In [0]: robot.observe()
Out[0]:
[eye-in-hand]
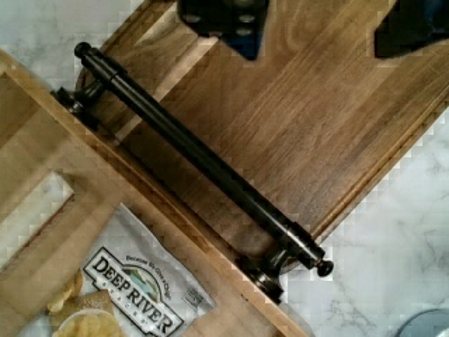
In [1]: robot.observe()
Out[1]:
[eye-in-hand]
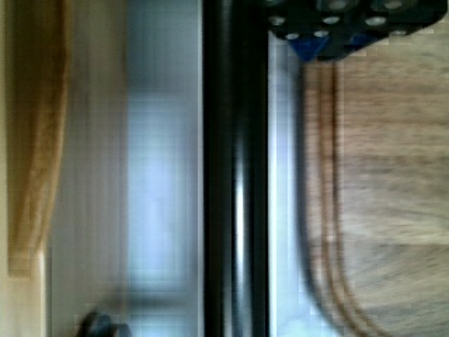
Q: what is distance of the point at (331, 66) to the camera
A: 20.7 centimetres.
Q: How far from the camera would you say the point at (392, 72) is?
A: 20.7 centimetres.
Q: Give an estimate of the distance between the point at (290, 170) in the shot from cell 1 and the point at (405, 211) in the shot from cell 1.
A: 5.8 centimetres.
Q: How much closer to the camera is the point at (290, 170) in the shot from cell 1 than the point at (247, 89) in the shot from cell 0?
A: 25.1 centimetres.
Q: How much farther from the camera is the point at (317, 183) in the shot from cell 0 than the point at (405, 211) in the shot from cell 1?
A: 23.3 centimetres.
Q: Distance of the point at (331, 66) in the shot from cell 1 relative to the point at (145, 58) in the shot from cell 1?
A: 9.1 centimetres.
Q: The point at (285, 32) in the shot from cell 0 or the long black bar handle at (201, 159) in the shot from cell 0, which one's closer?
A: The long black bar handle at (201, 159) in the shot from cell 0.
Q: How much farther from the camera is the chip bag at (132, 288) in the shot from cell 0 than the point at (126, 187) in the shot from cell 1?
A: 18.7 centimetres.
